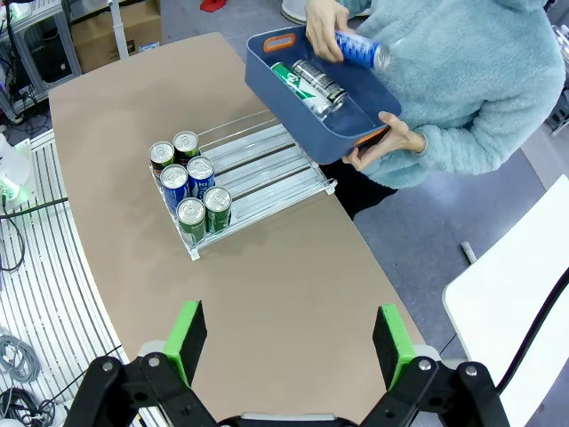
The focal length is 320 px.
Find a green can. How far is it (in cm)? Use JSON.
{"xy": [216, 197], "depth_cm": 56.9}
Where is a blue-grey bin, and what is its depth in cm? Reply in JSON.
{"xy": [329, 140], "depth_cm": 48.0}
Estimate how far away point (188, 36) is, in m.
2.03
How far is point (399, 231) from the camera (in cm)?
183.7
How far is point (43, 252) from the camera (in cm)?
70.1
